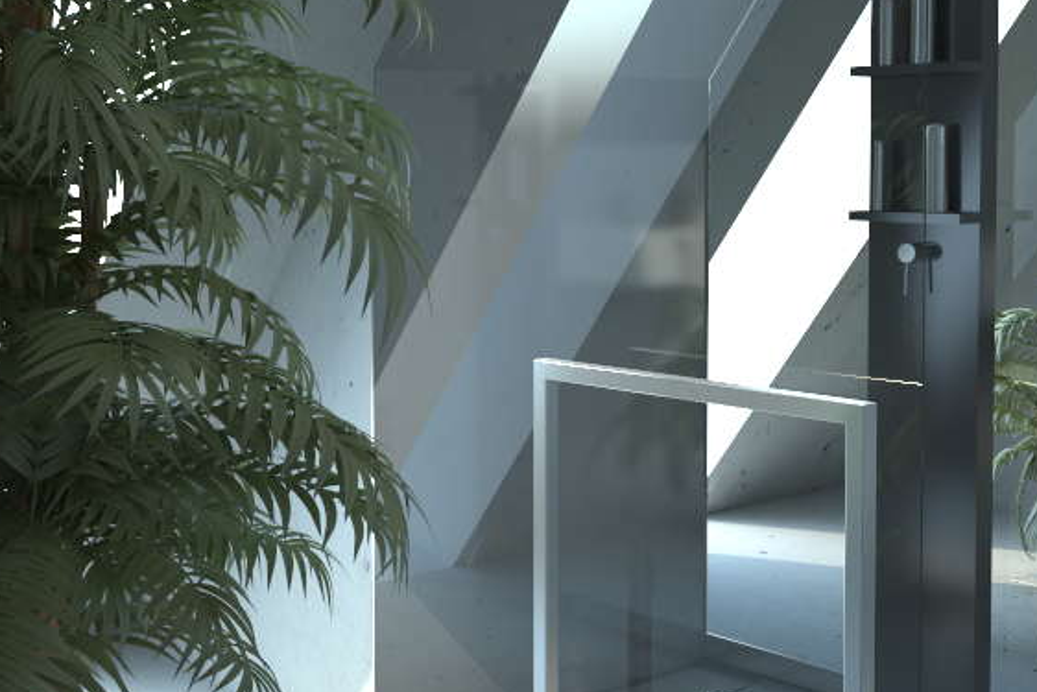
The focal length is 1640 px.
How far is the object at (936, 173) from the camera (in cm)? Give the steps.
Opposite edges: (938, 123), (938, 213)
Real size ≈ 17.8 cm
Size in pixels = 213 − 123 = 90 px
Depth = focal length × real size ÷ size in pixels = 1640 × 17.8 ÷ 90 = 324.4 cm
